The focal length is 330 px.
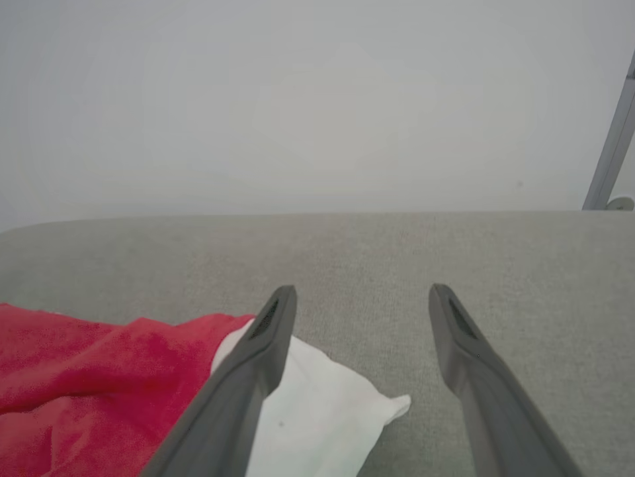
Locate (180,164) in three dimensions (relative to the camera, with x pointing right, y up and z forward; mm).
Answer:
(-234, 127, 606)

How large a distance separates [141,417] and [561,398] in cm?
25.5

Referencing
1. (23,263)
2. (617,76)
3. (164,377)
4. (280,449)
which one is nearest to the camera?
(280,449)

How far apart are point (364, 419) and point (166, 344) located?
0.141 meters

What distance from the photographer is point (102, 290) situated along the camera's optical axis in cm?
34.6

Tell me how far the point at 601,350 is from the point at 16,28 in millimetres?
829

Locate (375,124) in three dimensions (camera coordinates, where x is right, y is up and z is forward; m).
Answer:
(0.087, 0.169, 0.490)

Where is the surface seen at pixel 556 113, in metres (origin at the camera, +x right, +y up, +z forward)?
(0.329, 0.174, 0.420)

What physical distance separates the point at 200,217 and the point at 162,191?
22.7 cm

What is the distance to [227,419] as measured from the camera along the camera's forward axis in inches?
2.51

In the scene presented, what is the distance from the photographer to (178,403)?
202mm

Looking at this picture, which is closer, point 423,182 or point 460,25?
point 460,25

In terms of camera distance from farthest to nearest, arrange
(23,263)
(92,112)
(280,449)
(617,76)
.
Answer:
(92,112)
(23,263)
(617,76)
(280,449)

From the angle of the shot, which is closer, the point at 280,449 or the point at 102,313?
the point at 280,449

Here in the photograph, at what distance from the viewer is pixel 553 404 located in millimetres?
166

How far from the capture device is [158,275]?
0.349 metres

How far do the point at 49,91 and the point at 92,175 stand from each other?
0.147m

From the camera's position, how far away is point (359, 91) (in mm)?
471

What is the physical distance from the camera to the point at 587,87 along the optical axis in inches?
15.47

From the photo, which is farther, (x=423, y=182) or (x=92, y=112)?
(x=92, y=112)

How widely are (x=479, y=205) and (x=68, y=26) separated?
2.220 ft

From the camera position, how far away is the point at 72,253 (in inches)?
17.09

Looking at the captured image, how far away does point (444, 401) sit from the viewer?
182mm
